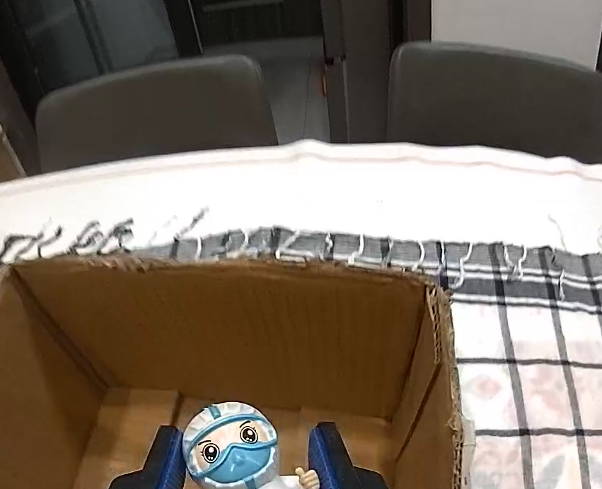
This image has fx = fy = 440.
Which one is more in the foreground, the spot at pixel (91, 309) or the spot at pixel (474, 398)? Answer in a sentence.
It's the spot at pixel (91, 309).
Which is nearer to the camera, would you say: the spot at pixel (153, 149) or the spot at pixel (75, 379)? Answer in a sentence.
That's the spot at pixel (75, 379).
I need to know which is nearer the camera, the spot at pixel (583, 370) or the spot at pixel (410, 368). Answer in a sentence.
It looks like the spot at pixel (410, 368) is nearer.
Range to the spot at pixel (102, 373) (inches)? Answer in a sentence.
It's roughly 11.4 inches from the lens.
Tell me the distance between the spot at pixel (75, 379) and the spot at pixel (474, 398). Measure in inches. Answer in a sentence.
That's roughly 11.4 inches.
